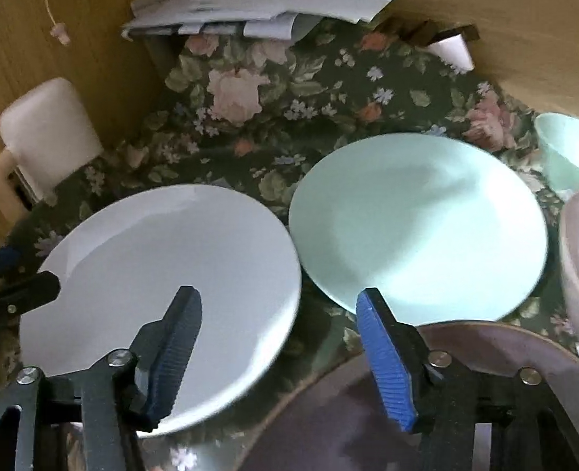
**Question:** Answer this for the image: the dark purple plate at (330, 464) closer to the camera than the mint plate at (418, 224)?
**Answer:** yes

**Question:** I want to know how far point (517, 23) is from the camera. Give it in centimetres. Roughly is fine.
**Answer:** 21 cm

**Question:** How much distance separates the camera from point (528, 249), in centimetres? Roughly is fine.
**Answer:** 17 cm

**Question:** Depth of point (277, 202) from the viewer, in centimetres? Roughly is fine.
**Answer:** 26 cm

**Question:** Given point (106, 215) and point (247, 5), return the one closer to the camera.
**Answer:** point (247, 5)

